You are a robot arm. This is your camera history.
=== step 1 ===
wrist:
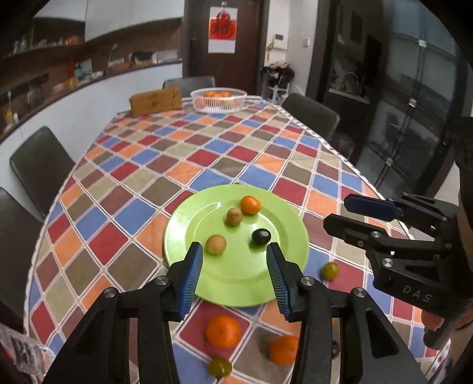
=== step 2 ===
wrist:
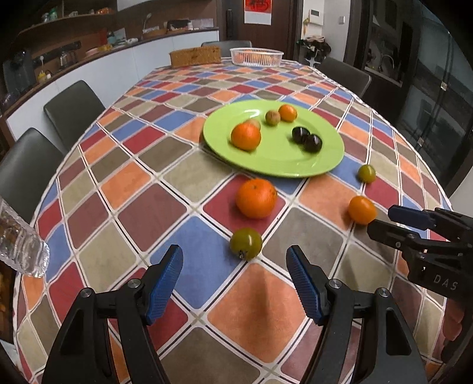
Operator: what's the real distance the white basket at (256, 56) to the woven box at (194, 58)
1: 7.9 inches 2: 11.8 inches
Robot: 2: 11.8 inches
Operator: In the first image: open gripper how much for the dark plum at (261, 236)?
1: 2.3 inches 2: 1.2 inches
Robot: 2: 1.2 inches
